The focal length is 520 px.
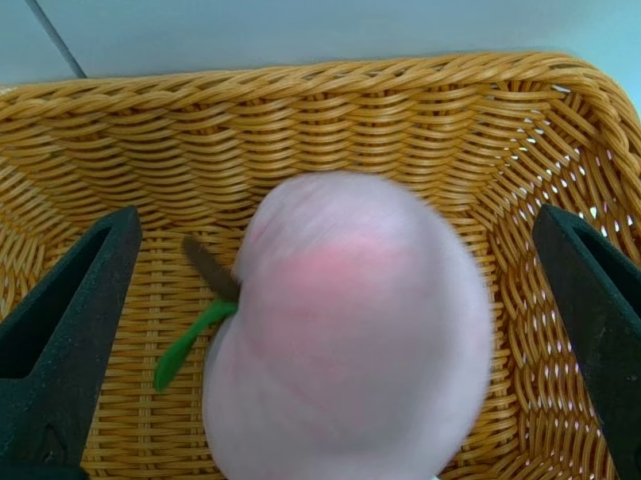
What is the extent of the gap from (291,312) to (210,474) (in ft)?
0.356

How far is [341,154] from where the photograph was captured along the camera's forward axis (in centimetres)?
22.9

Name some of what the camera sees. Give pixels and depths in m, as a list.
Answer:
- orange basket (247, 86): 0.196 m

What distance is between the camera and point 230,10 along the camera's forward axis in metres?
0.183

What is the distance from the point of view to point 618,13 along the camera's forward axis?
0.209m

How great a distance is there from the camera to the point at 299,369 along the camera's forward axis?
0.530ft

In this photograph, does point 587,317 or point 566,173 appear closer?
point 587,317

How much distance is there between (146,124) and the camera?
0.669ft

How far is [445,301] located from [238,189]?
4.54 inches

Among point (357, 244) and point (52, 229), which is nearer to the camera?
point (357, 244)

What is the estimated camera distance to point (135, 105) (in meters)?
0.194

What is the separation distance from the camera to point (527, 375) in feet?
0.767

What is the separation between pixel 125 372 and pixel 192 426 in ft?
0.135

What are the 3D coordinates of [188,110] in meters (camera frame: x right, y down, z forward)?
(-0.052, -0.051, 0.201)

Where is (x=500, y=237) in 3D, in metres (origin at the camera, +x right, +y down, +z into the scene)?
(0.087, -0.001, 0.256)

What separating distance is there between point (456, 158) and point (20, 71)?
0.188 meters

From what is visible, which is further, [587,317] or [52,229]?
[52,229]

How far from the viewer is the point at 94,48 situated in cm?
19.2
